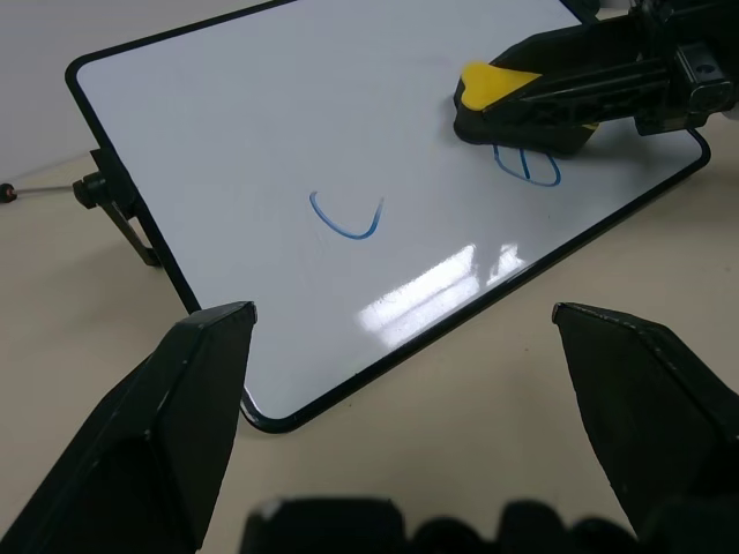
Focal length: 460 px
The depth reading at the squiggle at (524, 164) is 23.3cm.
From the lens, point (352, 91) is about 23.6cm away.
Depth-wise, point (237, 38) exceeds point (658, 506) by 17.0cm.
